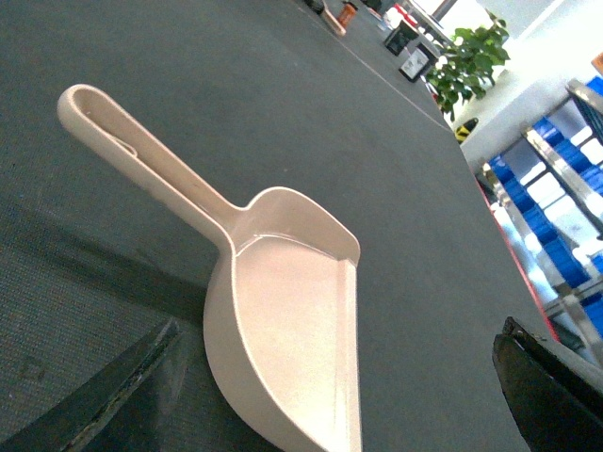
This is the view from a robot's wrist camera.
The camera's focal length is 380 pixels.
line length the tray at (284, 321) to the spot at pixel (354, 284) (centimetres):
11
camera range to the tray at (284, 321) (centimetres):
33
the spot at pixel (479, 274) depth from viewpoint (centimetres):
67
